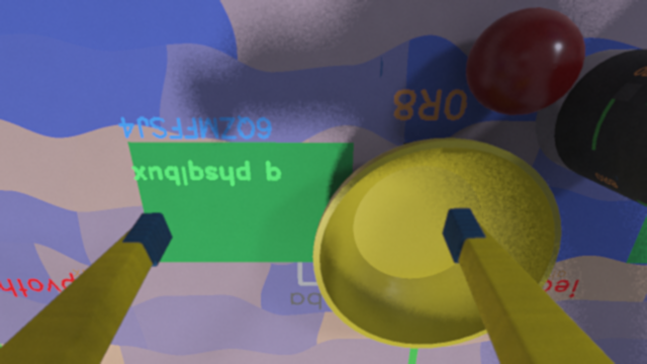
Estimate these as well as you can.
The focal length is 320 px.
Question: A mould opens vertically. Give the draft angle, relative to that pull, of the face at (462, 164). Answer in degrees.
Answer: 46 deg.

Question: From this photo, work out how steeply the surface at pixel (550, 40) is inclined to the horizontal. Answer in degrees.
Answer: 24 deg.

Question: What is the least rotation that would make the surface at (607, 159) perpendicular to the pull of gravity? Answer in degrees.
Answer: 90 deg.

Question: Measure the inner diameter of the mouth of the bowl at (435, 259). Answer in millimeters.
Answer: 111 millimetres.

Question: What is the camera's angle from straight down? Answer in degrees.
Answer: 22 deg.

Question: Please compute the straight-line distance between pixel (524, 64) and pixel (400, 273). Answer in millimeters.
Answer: 128 millimetres.

